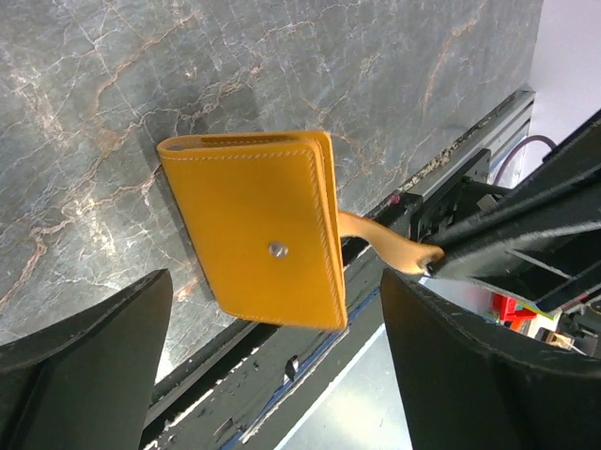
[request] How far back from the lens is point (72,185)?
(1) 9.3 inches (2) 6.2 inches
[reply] (2)
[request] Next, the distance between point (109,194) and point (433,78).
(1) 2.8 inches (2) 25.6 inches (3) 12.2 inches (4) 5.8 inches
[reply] (3)
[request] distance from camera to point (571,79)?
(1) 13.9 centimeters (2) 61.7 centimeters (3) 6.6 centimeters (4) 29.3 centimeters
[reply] (2)
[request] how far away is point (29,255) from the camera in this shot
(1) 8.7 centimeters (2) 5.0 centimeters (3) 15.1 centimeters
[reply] (3)
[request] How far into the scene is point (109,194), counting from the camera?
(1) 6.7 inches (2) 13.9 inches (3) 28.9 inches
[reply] (1)
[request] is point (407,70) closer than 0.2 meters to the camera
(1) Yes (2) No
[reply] (2)
